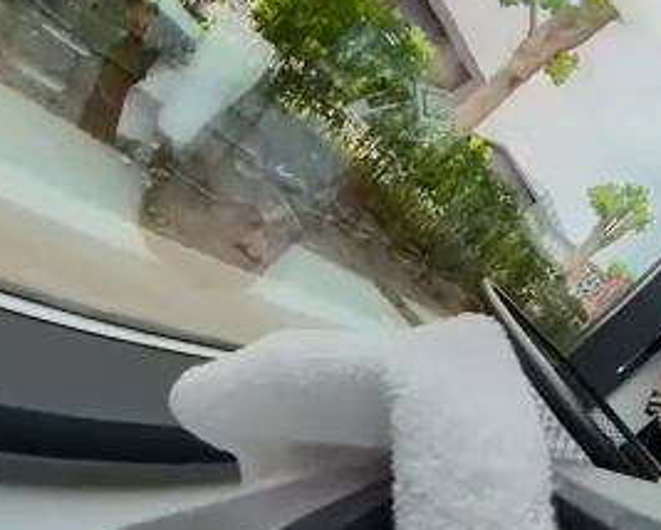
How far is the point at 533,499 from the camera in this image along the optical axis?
0.215 feet

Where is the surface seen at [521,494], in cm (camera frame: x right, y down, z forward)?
(3.8, 5.1, 6.6)

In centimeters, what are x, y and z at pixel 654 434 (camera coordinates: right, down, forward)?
(112.0, 63.3, 92.5)

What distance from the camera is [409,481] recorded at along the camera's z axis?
0.077 metres

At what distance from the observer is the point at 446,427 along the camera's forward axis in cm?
7.9

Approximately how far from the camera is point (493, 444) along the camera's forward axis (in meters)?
0.074

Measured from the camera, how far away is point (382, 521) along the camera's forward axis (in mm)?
81

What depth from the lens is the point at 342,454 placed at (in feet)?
0.337

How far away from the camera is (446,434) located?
78 millimetres

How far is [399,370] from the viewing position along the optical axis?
9.5cm

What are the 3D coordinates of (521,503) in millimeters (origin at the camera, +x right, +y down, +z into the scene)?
(38, 53, 65)

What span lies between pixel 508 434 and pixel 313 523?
0.163 ft

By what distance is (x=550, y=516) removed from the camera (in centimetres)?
6.4
